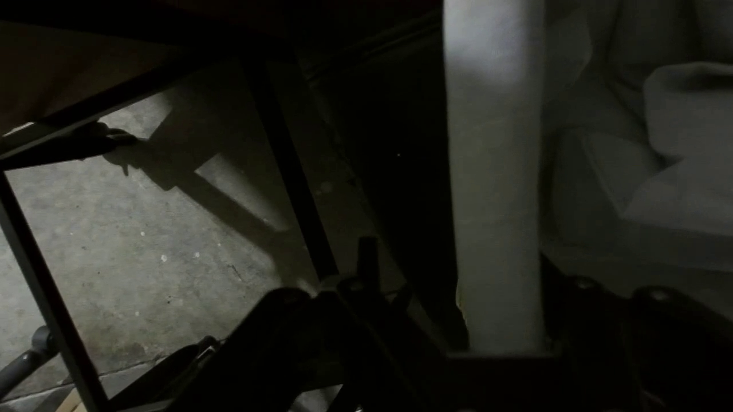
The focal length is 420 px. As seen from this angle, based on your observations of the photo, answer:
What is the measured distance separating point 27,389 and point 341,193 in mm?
984

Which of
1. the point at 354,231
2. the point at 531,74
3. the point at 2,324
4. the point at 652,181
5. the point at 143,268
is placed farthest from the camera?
the point at 2,324

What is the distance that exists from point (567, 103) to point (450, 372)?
0.171 m

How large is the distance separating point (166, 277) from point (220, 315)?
13.8 cm

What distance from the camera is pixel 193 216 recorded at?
82.5 cm

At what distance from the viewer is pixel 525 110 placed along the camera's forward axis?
0.344 ft

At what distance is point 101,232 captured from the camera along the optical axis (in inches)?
34.25

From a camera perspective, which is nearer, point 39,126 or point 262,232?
point 39,126

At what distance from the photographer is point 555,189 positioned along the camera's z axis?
0.670 ft

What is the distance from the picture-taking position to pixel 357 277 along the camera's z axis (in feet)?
0.422

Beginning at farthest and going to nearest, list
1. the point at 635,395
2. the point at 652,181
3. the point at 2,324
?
the point at 2,324
the point at 652,181
the point at 635,395

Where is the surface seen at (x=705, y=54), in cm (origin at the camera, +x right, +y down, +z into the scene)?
(15.2, -6.9, 19.0)

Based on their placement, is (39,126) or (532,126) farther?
(39,126)

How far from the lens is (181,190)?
2.681 ft

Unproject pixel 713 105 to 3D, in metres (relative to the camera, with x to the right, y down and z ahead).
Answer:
(0.144, -0.043, 0.176)

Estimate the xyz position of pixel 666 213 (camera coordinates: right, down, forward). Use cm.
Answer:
(11.7, 0.2, 16.6)

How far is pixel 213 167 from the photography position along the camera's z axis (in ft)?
2.609

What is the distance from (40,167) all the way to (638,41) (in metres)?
1.043

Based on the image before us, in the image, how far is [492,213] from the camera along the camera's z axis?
112 millimetres

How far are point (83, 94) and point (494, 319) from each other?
19.65 inches

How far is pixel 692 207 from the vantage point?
6.39 inches

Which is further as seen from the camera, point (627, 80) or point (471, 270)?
point (627, 80)

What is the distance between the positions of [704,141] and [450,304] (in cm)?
21.9
